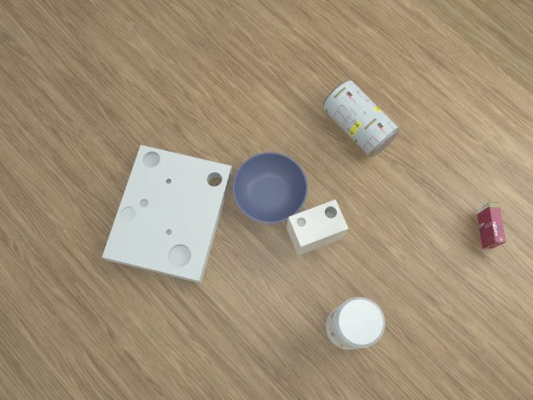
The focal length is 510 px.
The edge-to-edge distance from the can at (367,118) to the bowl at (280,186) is 100 mm.
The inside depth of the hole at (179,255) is 8 mm.
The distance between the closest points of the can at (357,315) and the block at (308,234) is 98 mm.
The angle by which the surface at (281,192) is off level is 0 degrees.
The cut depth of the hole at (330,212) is 30 mm.
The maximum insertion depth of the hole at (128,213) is 4 mm.
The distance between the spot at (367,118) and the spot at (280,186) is 179 mm.
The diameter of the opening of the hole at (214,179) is 25 mm.
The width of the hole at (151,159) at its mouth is 28 mm.
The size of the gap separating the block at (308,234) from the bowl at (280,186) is 5 mm.
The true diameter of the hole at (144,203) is 14 mm.
